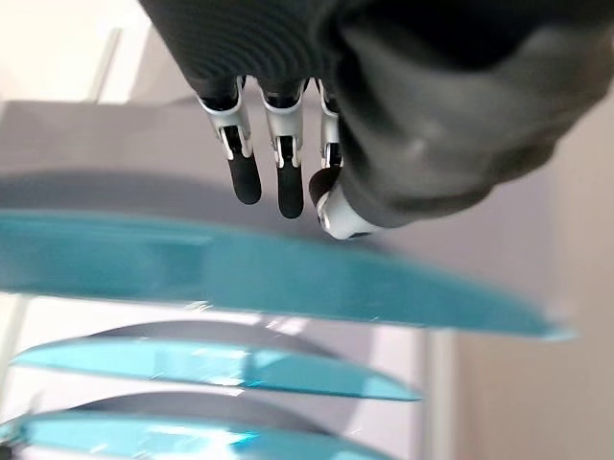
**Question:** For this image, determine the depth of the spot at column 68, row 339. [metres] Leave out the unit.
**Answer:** 0.315

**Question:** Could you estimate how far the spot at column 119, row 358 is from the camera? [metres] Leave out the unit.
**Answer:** 0.301

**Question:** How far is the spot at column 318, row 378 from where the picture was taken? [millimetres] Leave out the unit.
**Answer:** 284

